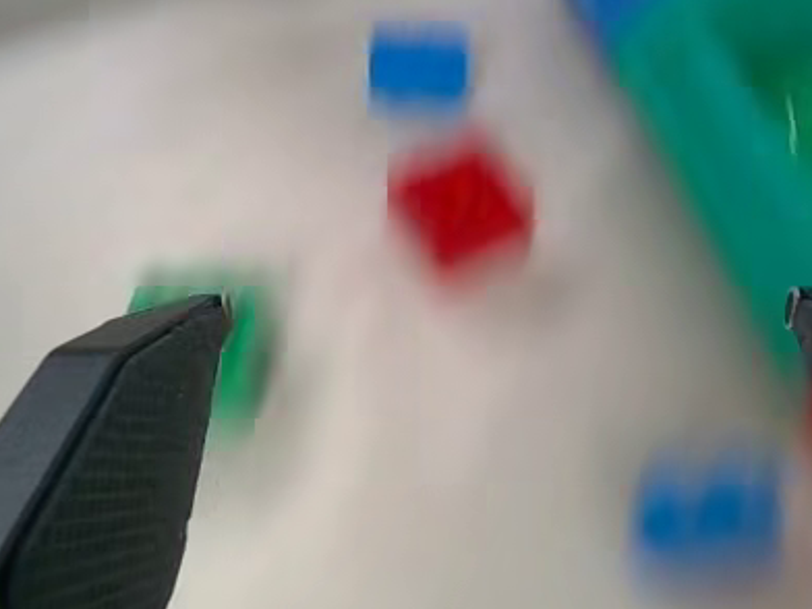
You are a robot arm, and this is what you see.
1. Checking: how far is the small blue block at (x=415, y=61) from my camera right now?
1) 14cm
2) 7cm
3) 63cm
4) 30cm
4)
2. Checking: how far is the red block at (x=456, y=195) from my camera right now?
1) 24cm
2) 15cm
1)
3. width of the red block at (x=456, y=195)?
4cm
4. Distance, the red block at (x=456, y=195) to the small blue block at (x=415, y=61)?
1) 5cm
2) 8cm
2)
